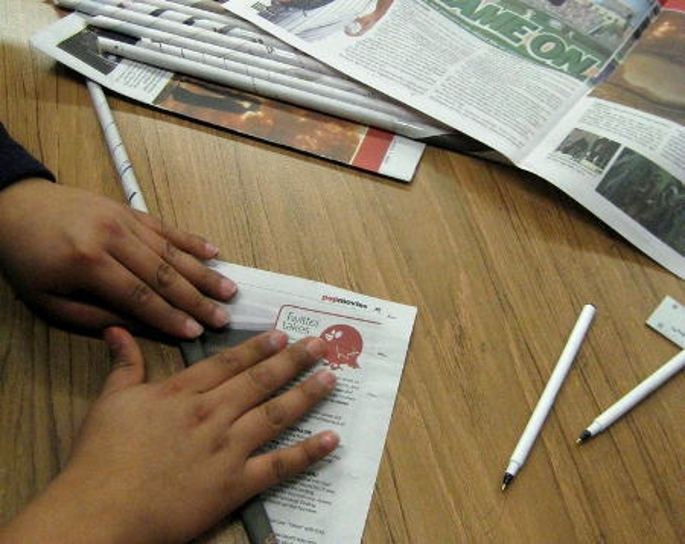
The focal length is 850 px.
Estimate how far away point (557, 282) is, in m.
0.628
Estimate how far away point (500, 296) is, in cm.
61.8
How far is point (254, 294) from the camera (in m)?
0.599
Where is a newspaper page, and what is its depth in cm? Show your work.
Pixel: (227, 102)
Opposite edges: (32, 38), (416, 166)
Span in the image = √((416 - 32)² + (166 - 38)²) = 405 px
Physical span ≈ 33.0 cm
Distance = focal length × physical span / span in the image = 850 × 33.0 / 405 = 69.3 cm
